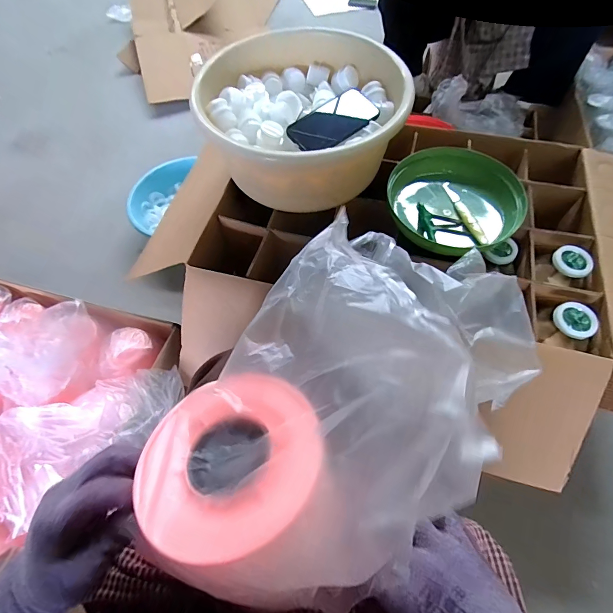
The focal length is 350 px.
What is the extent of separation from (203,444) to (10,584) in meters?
0.177

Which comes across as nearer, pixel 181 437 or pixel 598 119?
pixel 181 437

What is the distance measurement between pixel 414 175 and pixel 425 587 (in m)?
0.598

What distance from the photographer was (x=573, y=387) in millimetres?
538

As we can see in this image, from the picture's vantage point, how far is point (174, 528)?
211mm

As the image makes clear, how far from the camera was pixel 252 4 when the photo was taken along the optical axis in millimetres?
1830

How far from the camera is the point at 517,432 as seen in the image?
0.595 meters

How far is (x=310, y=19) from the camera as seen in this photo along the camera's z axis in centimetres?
189.0

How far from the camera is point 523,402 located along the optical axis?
1.993 feet

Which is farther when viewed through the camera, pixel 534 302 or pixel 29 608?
pixel 534 302

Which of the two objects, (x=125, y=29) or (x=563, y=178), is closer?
(x=563, y=178)

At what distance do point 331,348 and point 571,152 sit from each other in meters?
0.749

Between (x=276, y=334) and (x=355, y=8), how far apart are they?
2.411 m

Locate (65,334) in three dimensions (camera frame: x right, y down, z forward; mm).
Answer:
(-455, 52, 667)

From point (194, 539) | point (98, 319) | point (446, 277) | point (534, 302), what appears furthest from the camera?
point (98, 319)

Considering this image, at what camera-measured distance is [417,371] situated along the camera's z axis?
0.196m

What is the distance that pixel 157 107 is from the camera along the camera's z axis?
156.5 centimetres

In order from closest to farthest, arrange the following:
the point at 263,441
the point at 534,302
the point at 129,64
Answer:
the point at 263,441, the point at 534,302, the point at 129,64

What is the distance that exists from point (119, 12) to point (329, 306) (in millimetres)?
2584

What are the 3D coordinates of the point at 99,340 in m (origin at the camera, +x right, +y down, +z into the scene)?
(-0.405, 0.066, 0.691)

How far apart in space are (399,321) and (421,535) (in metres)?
0.193

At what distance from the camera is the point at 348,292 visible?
231mm

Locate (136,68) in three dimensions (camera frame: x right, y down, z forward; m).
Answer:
(-0.830, -1.160, 1.717)
